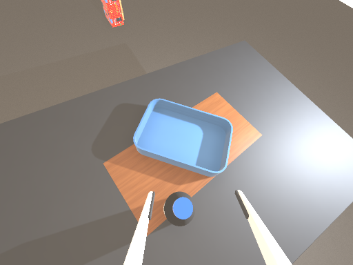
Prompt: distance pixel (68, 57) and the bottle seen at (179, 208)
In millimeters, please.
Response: About 2179 mm

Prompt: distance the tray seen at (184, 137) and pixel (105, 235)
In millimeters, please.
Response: About 296 mm

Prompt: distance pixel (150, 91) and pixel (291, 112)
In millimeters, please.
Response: About 485 mm

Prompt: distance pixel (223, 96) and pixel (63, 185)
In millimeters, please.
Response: About 528 mm

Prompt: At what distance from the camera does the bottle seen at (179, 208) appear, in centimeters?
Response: About 23.4 cm

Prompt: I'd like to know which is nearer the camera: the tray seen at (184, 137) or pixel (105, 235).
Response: Pixel (105, 235)

